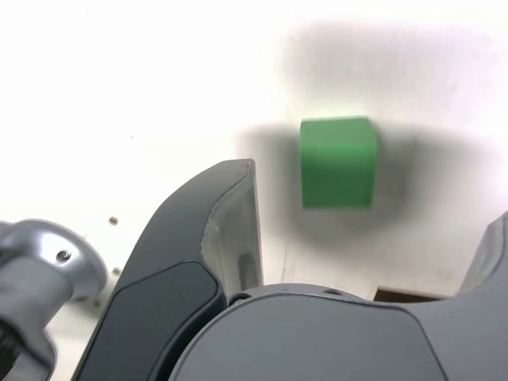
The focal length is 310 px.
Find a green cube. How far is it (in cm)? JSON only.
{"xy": [337, 147], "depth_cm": 15.8}
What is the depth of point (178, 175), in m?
0.23
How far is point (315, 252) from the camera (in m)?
0.25
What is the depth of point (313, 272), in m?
0.26
